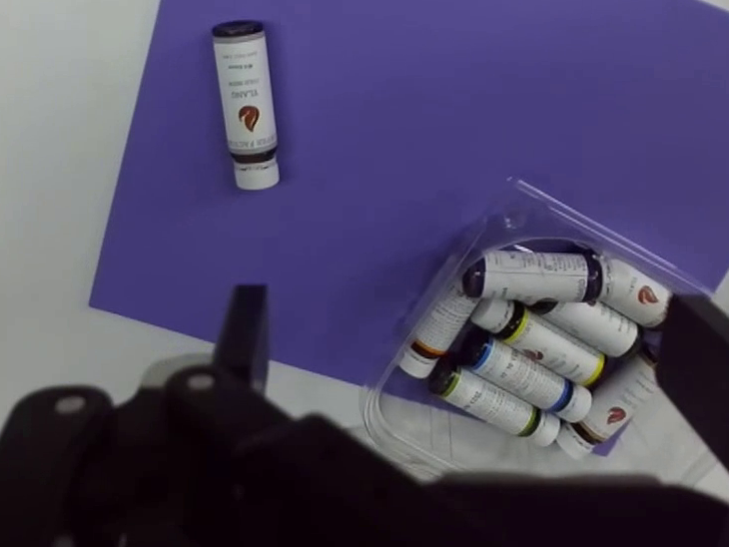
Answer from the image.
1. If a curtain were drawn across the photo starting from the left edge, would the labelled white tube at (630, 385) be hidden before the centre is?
no
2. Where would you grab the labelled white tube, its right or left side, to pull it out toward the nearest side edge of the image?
right
